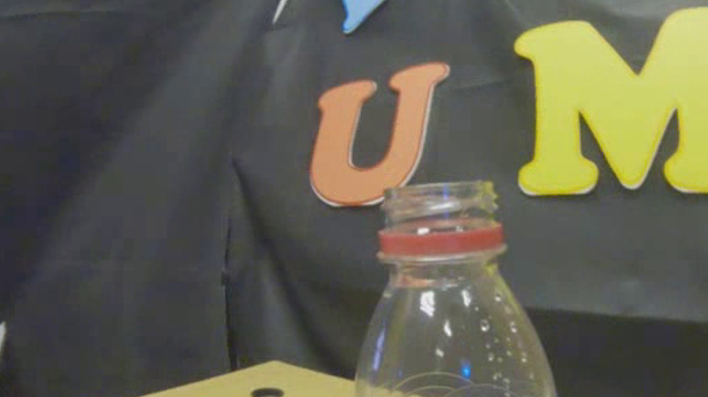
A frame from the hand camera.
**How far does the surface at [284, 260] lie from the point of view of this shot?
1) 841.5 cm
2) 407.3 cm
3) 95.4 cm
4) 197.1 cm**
3

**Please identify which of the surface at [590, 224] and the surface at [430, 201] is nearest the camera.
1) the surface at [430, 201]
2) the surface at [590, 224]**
1

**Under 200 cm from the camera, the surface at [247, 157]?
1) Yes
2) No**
1

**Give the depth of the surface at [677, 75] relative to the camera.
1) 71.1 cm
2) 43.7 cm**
2

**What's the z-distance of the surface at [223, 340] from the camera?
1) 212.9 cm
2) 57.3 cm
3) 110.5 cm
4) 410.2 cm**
3

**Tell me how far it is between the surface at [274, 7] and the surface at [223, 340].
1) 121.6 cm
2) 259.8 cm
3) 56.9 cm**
1

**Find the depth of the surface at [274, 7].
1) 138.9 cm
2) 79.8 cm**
1

